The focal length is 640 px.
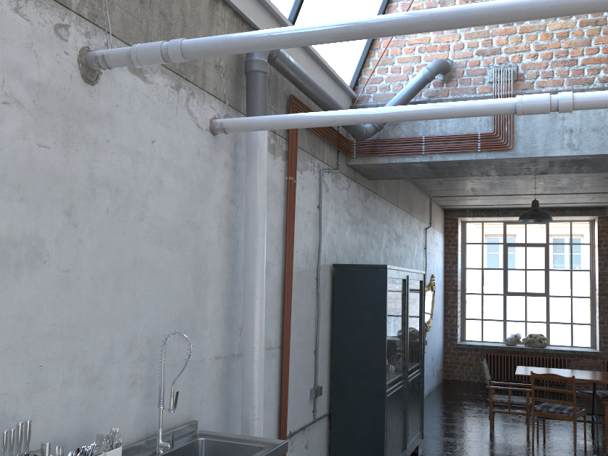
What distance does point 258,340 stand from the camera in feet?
13.9

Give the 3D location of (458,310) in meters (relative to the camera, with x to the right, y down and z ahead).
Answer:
(3.58, 1.92, 14.99)

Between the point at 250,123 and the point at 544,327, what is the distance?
1260 cm

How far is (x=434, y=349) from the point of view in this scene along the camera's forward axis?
44.0 feet

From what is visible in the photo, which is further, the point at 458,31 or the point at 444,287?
the point at 444,287

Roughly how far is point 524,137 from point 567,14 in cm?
448

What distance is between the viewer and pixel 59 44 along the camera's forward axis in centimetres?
287

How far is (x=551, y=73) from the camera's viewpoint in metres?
6.70

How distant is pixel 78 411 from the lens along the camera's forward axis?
2969 millimetres

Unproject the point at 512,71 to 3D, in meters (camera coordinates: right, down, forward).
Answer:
(2.15, -1.61, 6.70)

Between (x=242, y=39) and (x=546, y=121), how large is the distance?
470cm

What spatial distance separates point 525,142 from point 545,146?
19 cm

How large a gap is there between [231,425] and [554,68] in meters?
4.84

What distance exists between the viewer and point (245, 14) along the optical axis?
4641 mm

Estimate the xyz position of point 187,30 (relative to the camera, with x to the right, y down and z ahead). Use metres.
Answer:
(-0.71, -1.21, 3.94)

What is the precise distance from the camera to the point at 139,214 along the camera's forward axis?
3445 mm

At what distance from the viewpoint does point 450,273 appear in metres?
14.9

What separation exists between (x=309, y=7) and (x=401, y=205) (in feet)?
16.2

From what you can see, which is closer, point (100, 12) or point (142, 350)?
point (100, 12)

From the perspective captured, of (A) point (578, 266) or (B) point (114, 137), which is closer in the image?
(B) point (114, 137)

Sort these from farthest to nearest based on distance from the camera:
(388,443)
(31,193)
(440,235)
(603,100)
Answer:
(440,235), (388,443), (603,100), (31,193)

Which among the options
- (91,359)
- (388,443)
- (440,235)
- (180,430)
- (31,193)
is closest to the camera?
(31,193)

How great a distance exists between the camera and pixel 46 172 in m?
2.78
